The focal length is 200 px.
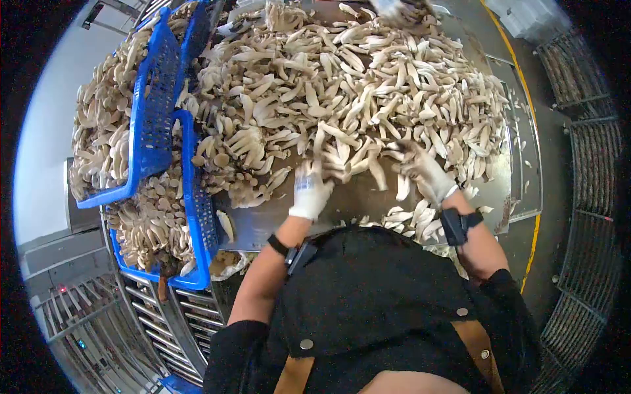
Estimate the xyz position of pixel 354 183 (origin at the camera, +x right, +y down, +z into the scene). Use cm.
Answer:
(8.7, -5.4, 53.6)

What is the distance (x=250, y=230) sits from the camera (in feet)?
1.889

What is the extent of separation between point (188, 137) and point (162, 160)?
0.290 feet

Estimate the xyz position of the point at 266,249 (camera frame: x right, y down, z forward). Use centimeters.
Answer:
(-10.8, 9.0, 37.6)

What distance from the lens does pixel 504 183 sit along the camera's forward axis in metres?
0.468

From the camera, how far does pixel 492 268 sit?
0.874 ft

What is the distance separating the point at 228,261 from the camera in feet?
3.809

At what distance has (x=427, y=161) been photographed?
0.363 metres

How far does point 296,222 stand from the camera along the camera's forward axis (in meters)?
0.422

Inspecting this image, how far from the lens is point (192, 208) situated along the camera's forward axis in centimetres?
39.8

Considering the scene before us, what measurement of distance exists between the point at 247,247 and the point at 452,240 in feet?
1.818

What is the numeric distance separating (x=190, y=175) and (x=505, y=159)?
3.064 feet

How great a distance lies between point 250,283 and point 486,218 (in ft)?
2.227

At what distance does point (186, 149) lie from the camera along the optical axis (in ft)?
1.285

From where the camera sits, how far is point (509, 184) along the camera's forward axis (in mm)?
469

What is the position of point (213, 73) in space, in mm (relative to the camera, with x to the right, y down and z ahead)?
(-297, -356, 409)
